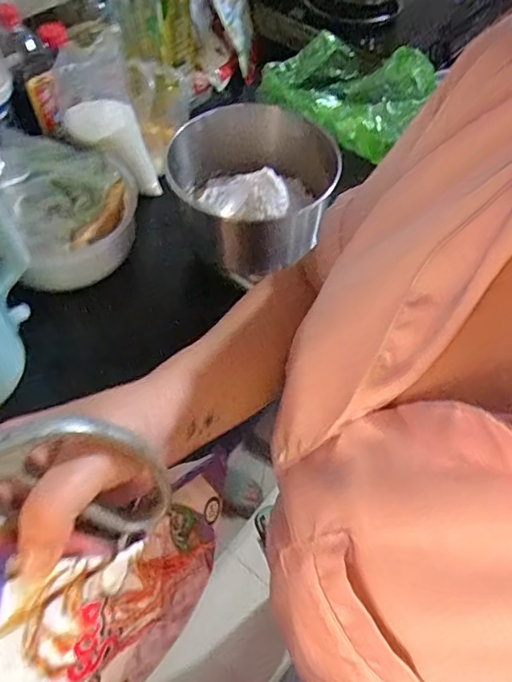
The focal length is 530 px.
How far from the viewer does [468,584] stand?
0.653ft

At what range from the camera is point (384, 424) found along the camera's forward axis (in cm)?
26.5

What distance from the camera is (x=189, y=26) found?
871 mm

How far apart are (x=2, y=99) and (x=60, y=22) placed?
166 mm

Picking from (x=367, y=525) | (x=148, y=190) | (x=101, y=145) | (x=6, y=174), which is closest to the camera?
(x=367, y=525)

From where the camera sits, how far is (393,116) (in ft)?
2.688

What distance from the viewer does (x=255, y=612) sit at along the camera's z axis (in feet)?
4.044

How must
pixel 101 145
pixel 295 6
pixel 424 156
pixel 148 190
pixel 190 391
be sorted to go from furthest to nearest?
pixel 295 6
pixel 148 190
pixel 101 145
pixel 190 391
pixel 424 156

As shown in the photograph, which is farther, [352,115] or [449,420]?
[352,115]

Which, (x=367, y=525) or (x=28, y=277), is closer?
(x=367, y=525)

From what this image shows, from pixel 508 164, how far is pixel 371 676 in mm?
237

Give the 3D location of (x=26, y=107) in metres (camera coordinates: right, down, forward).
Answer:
(-0.317, -0.323, 0.729)

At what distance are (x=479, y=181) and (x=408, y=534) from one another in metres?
0.160

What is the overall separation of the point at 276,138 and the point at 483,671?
68.6 cm

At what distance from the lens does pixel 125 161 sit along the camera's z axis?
78.9 cm

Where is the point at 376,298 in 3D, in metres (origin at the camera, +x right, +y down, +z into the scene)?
(0.064, -0.023, 0.280)

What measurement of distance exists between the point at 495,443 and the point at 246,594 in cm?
120.3

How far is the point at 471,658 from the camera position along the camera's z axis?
19.9 centimetres

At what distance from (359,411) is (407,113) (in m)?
0.705

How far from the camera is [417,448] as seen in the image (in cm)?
23.7

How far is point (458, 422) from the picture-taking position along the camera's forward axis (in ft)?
0.691

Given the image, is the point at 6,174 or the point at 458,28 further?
the point at 458,28

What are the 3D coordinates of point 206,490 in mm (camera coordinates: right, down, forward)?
(-35, 107, 375)
